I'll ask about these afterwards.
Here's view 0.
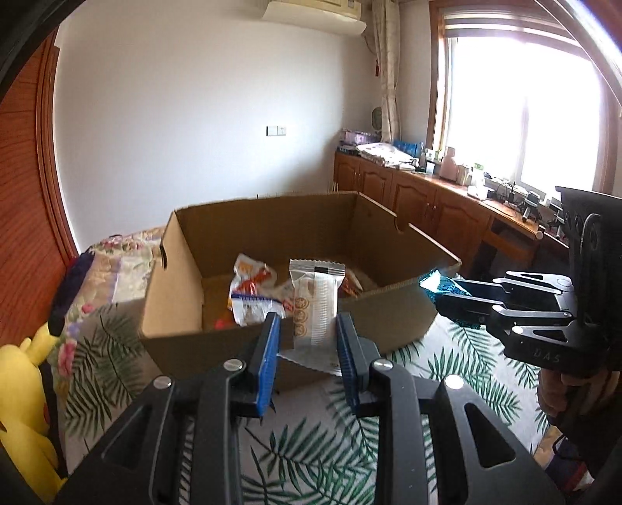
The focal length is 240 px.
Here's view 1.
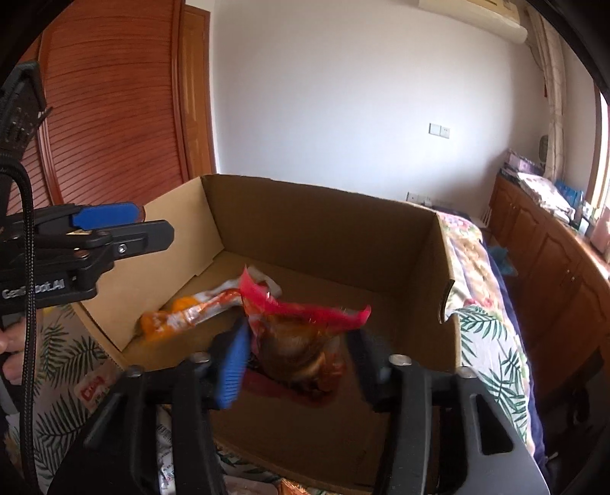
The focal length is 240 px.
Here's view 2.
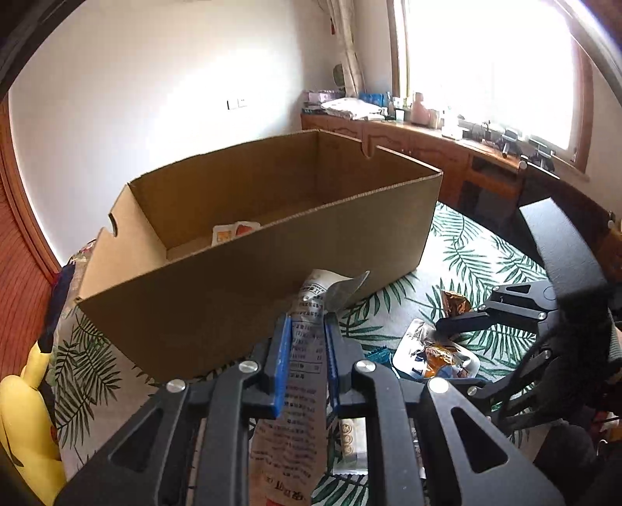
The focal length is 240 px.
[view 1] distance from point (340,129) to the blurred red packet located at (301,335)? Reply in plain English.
It's about 1865 mm.
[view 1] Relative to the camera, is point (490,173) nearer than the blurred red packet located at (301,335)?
No
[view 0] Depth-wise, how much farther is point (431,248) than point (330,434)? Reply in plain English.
Depth difference is 82 mm.
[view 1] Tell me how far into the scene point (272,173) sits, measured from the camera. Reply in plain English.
It's 2039 mm away.
